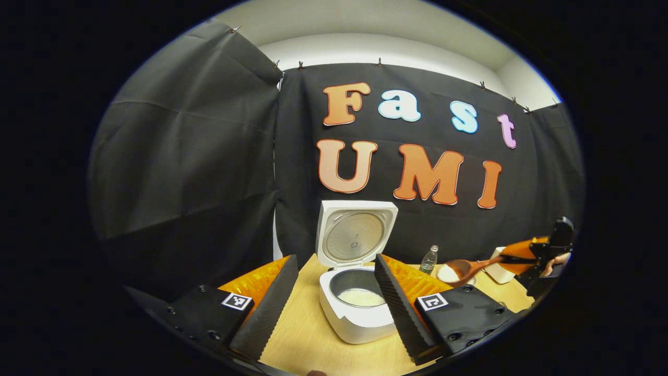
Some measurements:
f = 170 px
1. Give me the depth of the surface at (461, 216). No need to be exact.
28 in.
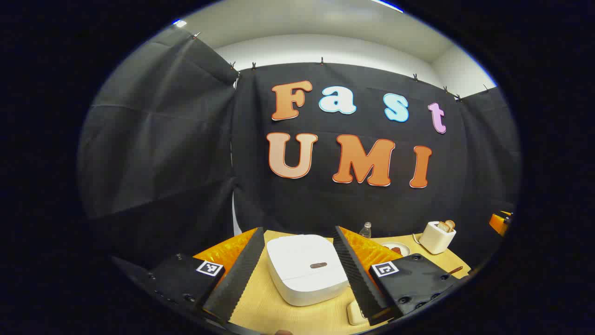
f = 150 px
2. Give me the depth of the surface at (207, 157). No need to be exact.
29 in.
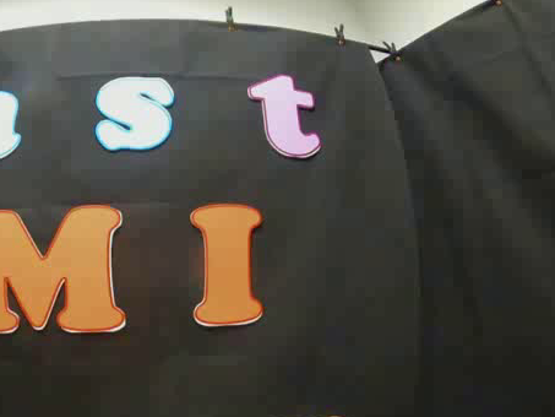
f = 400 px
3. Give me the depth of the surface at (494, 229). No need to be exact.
34 in.
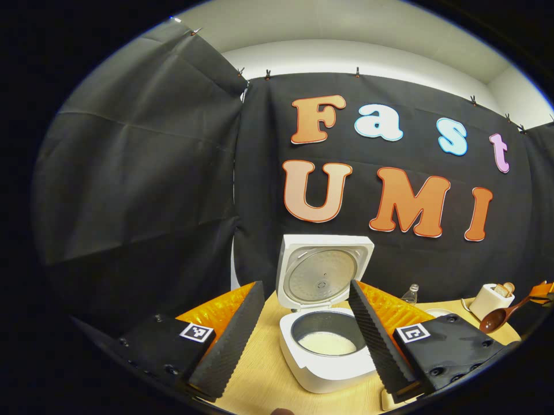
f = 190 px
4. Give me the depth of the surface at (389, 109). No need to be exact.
26 in.
